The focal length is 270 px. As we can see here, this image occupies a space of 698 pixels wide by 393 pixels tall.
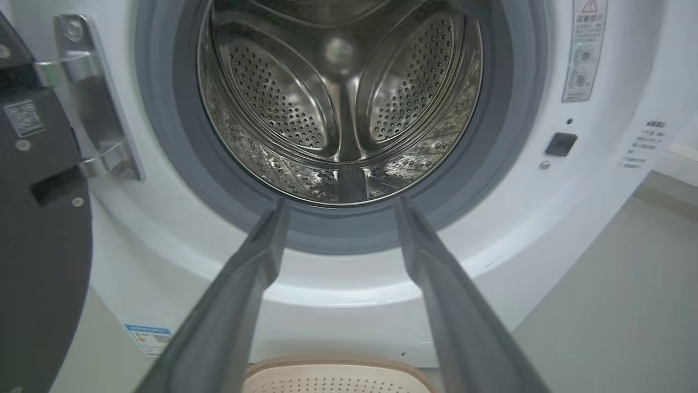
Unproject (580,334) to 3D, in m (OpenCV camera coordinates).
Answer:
(0.544, 0.339, 0.595)

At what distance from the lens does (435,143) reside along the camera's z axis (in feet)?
1.892

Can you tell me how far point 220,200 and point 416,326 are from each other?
0.319 metres

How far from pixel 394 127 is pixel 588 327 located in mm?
667

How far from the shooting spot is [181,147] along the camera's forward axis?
24.4 centimetres

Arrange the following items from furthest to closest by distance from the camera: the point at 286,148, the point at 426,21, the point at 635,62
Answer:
the point at 286,148
the point at 426,21
the point at 635,62

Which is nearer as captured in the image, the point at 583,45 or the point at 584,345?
the point at 583,45

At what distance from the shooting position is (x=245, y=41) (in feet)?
1.765

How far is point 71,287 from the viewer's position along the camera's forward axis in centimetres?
21.5

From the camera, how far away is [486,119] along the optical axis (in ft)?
0.864

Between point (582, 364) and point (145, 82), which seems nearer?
point (145, 82)

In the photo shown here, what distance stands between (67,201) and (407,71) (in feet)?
1.888

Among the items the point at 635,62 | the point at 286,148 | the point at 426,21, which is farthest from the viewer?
the point at 286,148

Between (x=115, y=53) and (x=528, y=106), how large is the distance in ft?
1.094

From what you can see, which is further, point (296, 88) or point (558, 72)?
point (296, 88)

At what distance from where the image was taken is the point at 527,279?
33.0cm

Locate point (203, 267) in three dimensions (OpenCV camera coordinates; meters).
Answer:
(-0.172, 0.094, 0.320)

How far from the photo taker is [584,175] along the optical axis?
0.818 ft

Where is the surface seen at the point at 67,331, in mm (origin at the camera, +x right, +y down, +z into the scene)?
(-244, 124, 219)

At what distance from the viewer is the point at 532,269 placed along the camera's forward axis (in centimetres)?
32.0

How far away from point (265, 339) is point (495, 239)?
1.167ft

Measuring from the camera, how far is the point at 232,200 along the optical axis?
27.9 cm

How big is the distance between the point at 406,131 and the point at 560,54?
17.57 inches
